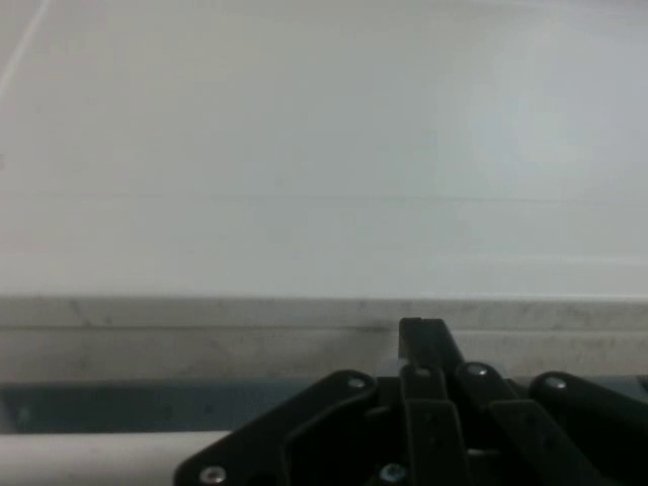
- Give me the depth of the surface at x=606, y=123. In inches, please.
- The distance from the camera to the surface at x=606, y=123 is 11 in.
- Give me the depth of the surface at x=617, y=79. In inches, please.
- The distance from the camera to the surface at x=617, y=79 is 12 in.
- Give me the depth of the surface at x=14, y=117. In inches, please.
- The distance from the camera to the surface at x=14, y=117 is 9 in.
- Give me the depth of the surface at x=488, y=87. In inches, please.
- The distance from the camera to the surface at x=488, y=87 is 11 in.
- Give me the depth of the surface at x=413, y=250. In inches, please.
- The distance from the camera to the surface at x=413, y=250 is 8 in.
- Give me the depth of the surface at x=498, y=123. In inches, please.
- The distance from the camera to the surface at x=498, y=123 is 11 in.
